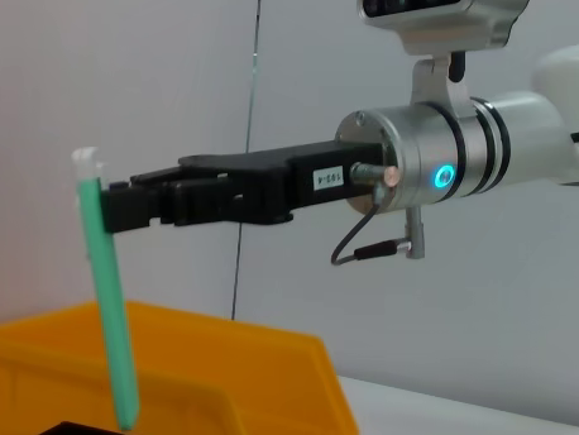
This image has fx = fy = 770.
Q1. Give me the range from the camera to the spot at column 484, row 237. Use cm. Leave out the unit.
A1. 80.9

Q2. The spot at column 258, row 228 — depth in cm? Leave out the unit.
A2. 89.5

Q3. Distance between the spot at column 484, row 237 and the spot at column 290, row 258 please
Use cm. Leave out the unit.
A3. 21.9

